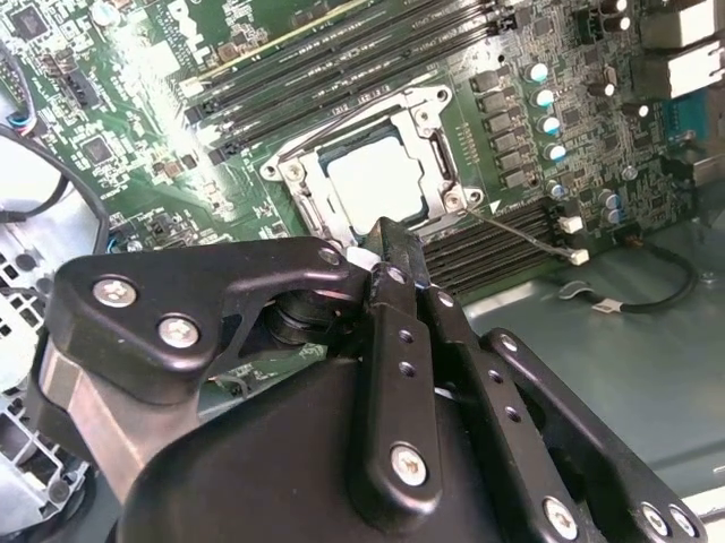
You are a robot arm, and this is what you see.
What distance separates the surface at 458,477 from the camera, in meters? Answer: Depth: 0.073 m.
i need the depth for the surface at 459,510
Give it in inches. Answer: 2.7 in from the camera.
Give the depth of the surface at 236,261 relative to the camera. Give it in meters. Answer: Around 0.093 m.
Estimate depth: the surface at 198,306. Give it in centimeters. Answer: It's about 7.7 cm away.
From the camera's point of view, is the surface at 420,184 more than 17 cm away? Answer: Yes.
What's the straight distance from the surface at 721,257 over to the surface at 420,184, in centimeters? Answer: Around 14.5 cm, point to point.
